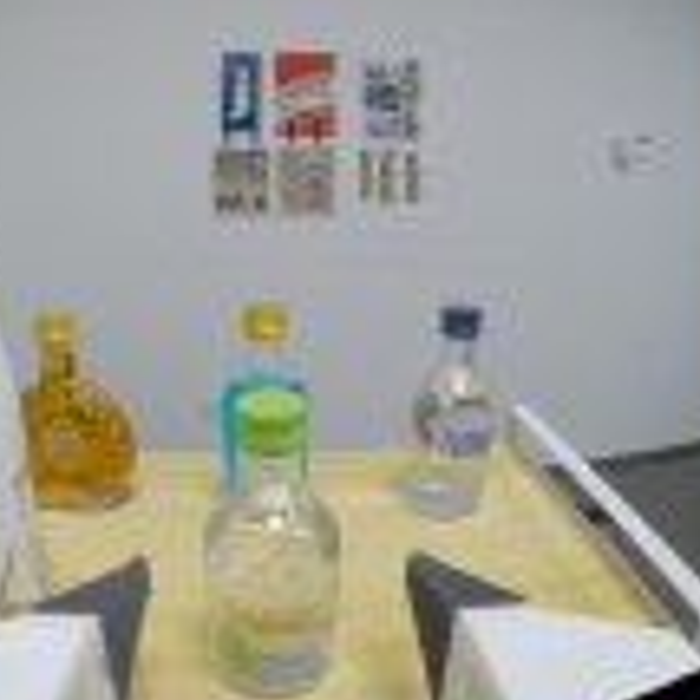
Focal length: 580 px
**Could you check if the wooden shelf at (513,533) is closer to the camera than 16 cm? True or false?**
false

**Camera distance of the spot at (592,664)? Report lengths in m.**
0.074 m

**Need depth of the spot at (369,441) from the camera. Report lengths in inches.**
84.7 in

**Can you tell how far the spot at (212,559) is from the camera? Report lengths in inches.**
5.8 in

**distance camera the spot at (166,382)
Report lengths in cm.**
196.9 cm

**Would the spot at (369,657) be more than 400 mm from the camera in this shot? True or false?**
false

